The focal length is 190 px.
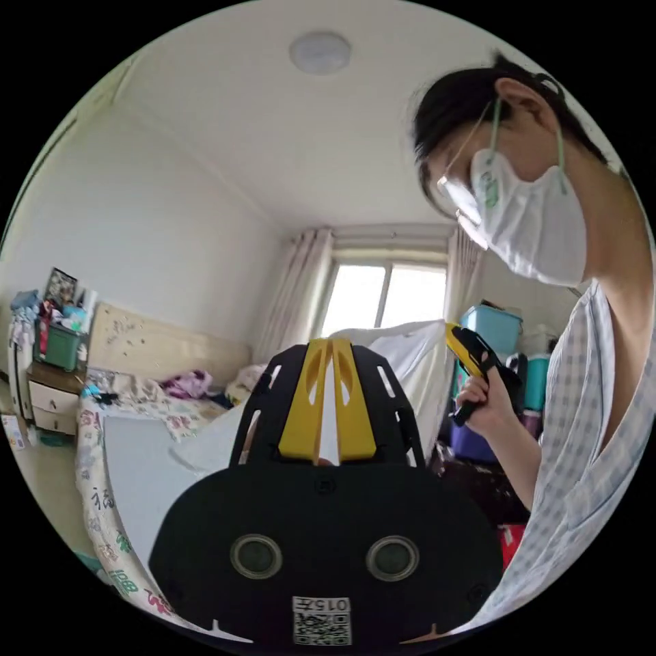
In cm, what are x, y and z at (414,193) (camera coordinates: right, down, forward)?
(81.3, -135.2, 143.6)

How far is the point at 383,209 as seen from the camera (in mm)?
1791

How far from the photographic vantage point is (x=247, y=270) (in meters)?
2.275

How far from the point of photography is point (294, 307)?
2.160 metres

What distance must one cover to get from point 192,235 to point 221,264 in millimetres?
488

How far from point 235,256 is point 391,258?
1879mm

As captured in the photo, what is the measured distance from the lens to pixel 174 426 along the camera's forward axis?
952 millimetres

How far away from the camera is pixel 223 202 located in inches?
67.97

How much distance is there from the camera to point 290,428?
0.067 meters

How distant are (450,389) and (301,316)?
5.336 ft

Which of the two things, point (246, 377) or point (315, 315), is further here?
point (315, 315)

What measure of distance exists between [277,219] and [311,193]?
754mm

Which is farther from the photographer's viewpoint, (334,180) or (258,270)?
(258,270)

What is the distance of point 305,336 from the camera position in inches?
83.22

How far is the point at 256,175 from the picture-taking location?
158.7 centimetres

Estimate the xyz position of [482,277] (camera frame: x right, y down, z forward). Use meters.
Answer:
(1.382, -0.517, 1.367)

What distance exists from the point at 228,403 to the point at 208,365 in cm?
62.1

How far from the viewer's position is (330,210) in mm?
2016

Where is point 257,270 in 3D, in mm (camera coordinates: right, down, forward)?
(-974, -856, 2414)

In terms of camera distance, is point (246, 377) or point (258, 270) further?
point (258, 270)

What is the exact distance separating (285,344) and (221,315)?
86.7cm
